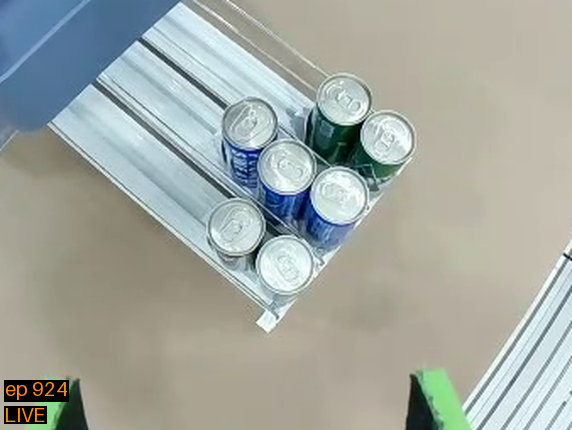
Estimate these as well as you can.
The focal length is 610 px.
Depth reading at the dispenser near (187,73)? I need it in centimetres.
Approx. 69.3cm
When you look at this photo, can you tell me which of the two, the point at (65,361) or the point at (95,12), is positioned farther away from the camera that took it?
The point at (65,361)
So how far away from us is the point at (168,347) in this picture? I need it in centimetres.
Approx. 63.1cm
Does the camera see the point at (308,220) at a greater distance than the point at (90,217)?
No
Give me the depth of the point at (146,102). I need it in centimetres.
Approx. 68.0cm
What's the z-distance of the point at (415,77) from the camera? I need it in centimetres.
Approx. 71.3cm
